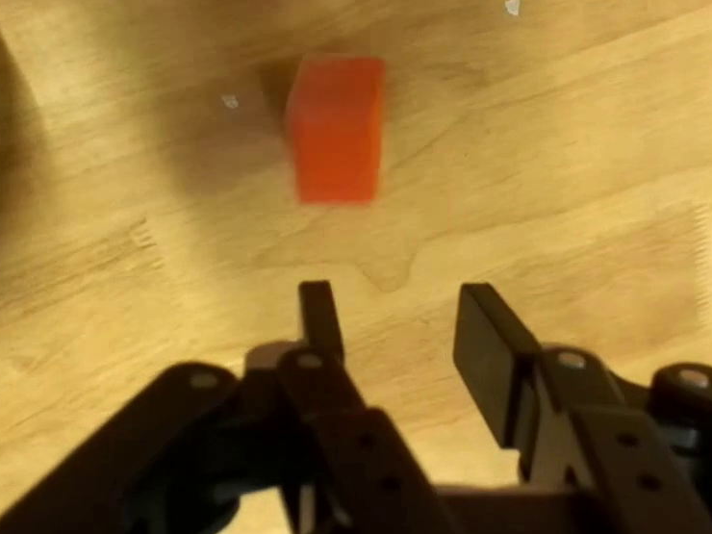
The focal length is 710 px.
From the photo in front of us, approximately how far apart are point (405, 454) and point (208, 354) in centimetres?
21.2

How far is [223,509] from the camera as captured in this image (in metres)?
0.12

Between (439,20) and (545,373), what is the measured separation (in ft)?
0.54

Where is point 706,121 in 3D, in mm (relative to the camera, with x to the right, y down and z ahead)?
(138, -57, 297)

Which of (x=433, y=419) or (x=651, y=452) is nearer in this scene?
(x=651, y=452)

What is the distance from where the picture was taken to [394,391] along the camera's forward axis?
0.33 meters

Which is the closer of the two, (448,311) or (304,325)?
(304,325)

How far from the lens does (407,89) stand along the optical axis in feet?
0.86

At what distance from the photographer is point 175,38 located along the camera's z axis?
0.771ft

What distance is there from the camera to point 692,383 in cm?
12.4

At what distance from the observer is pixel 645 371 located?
0.35m

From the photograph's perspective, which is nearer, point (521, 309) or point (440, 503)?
point (440, 503)

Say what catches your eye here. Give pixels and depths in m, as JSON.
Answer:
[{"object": "loose red cube", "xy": [338, 130], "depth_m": 0.215}]

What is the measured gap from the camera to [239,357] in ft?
0.98

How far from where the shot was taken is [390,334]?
31.0cm

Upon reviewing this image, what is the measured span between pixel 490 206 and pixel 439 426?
112 mm

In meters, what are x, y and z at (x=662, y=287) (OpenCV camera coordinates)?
(0.135, 0.009, 0.331)

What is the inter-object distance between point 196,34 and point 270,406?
6.30 inches
